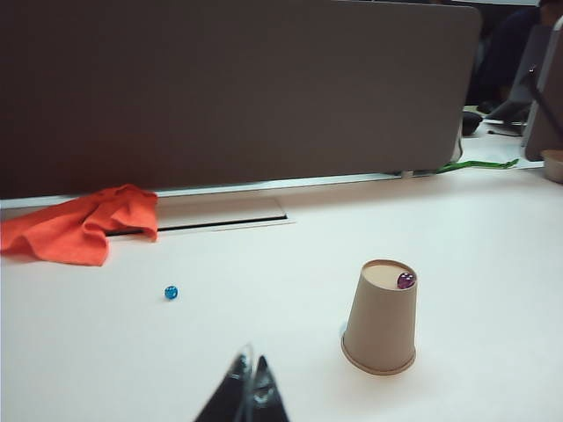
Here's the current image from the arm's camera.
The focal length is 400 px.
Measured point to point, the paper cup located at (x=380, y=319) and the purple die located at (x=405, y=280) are 1.7 inches apart.
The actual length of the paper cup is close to 4.4 inches.
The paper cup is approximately 2.5 inches in width.
